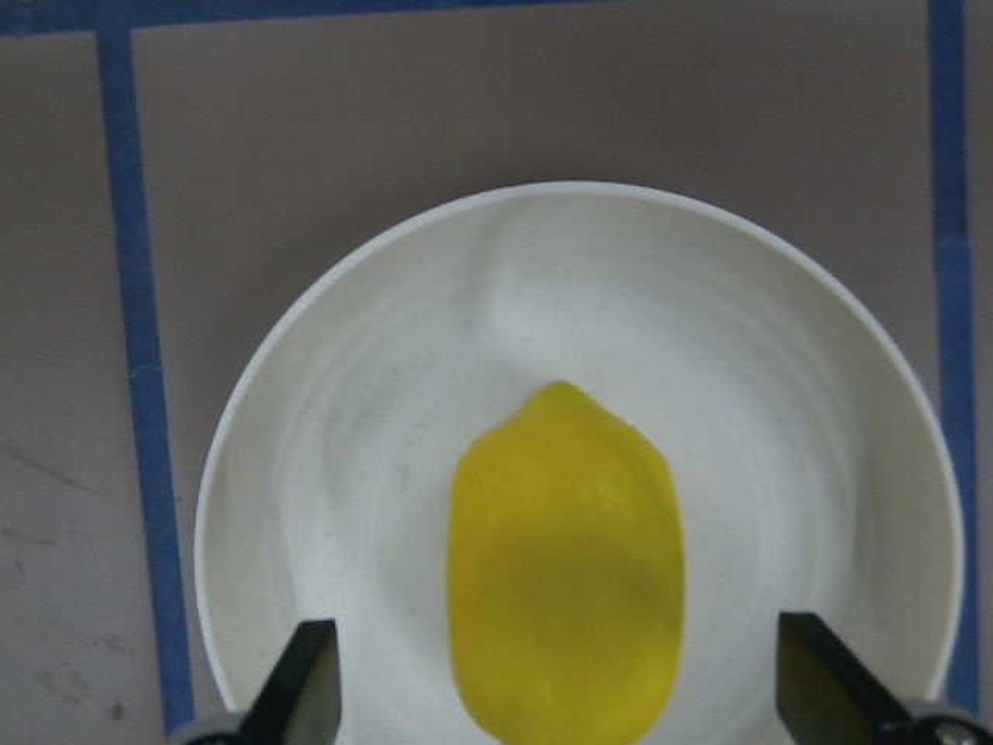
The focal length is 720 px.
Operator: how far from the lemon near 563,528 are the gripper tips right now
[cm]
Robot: Something like 2.6 cm.
